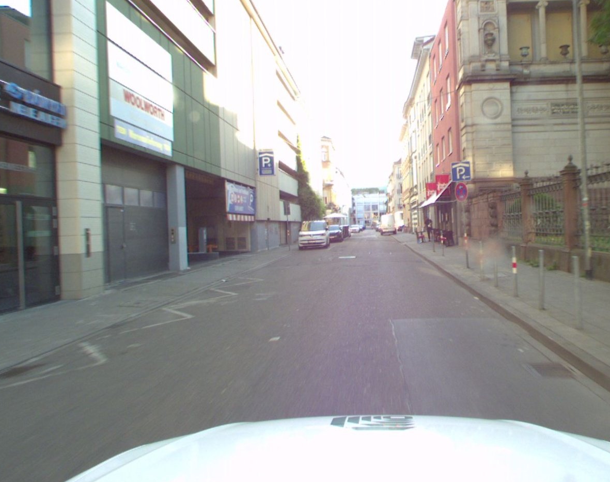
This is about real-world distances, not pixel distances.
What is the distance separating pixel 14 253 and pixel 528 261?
12.8 meters

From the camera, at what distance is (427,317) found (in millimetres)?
7803

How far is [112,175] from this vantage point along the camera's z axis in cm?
1569

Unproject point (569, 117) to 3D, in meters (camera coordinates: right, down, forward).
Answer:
(13.14, -6.05, 23.18)

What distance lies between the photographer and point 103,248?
44.1 feet

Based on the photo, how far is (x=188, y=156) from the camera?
2026 cm

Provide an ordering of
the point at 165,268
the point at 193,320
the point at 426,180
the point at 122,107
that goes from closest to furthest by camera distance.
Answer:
the point at 193,320, the point at 122,107, the point at 165,268, the point at 426,180

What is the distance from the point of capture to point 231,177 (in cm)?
2610

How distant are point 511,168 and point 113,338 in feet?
66.7

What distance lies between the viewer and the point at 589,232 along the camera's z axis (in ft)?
35.0

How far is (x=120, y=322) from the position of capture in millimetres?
9657

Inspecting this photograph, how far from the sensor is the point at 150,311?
10748 millimetres

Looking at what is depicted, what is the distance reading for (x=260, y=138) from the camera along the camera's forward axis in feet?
107

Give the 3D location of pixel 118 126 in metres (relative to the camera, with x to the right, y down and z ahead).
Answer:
(-5.19, -3.24, 14.92)

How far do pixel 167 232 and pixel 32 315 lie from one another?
30.1 feet

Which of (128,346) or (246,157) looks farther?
(246,157)

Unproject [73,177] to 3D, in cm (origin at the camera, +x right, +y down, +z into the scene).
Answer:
(-533, -147, 1247)

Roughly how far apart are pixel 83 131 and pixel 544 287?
11110 mm

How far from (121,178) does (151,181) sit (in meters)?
1.97

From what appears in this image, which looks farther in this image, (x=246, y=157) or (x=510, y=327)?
(x=246, y=157)

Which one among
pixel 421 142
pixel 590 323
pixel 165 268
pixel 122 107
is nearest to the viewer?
pixel 590 323

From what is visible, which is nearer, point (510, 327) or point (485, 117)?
point (510, 327)

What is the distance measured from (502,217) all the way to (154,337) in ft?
47.4
